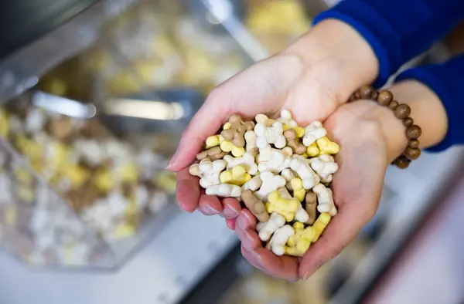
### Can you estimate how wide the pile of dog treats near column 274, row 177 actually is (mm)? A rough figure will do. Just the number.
106

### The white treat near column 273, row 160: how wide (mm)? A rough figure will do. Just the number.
17

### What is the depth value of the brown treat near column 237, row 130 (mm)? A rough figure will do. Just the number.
571

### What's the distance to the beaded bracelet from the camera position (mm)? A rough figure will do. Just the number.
613

